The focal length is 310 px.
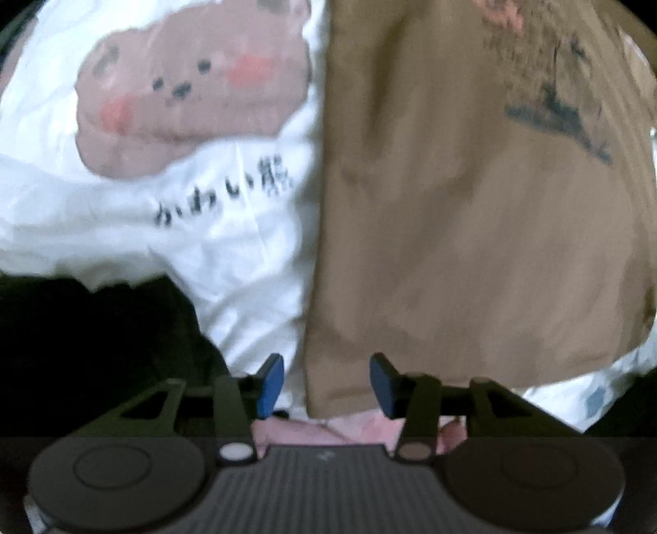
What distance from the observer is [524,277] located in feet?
0.770

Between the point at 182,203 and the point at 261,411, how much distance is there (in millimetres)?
160

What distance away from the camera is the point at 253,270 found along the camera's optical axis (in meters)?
0.208

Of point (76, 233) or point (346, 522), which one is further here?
point (76, 233)

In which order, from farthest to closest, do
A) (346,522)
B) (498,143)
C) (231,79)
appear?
(498,143)
(231,79)
(346,522)

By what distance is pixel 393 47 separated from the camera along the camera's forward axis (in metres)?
0.183

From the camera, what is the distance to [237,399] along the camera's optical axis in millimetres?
83

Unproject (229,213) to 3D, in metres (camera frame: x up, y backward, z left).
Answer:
(0.054, -0.199, 0.066)

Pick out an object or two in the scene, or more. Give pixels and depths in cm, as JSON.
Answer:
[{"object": "brown T-shirt", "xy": [472, 229], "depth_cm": 21.7}, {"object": "white bedcover", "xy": [229, 262], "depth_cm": 20.5}]

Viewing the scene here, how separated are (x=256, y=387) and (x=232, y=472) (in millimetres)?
52

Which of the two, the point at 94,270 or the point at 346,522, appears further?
the point at 94,270

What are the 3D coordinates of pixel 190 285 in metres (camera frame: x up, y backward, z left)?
(0.004, -0.206, 0.097)

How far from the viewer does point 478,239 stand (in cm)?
22.0

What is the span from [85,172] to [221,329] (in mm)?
177

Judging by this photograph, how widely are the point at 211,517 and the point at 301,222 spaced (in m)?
0.187

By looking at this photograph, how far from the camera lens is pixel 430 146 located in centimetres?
20.0

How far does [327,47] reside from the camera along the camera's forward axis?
0.182 metres

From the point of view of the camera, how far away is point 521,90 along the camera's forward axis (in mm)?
198
